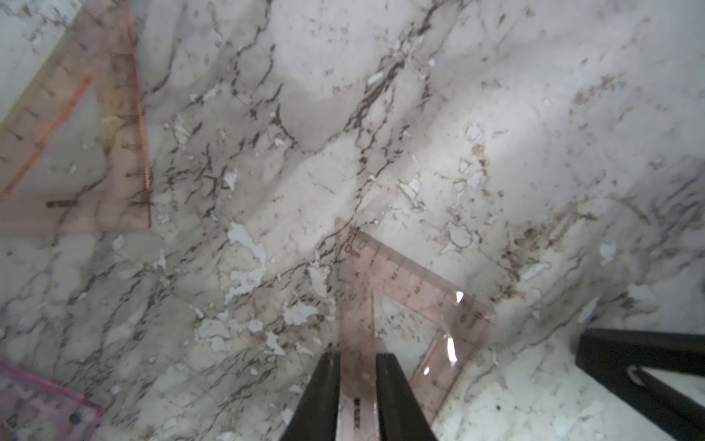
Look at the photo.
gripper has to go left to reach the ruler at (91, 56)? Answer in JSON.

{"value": true}

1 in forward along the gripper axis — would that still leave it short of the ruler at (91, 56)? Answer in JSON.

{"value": true}

